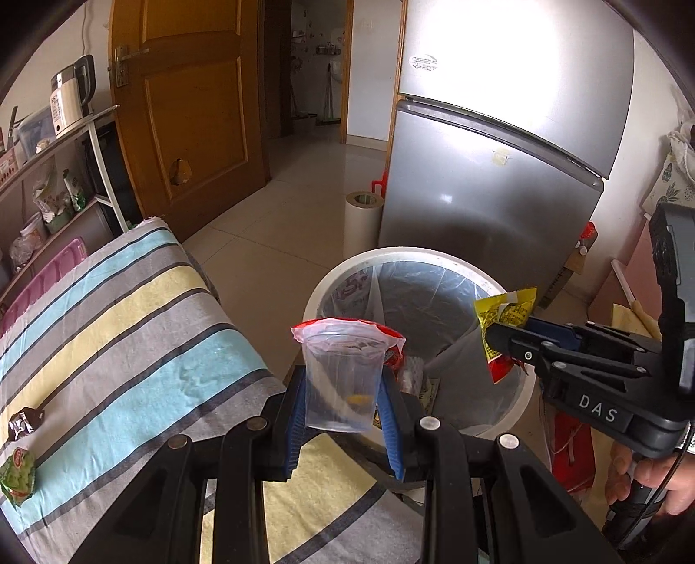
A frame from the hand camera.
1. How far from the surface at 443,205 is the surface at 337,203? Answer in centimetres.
89.9 cm
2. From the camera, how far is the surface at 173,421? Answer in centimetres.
13.2 cm
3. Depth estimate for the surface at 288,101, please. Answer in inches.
85.4 in
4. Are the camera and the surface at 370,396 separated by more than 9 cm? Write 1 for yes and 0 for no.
1
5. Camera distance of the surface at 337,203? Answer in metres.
1.347 m
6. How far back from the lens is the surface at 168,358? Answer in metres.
0.162 m
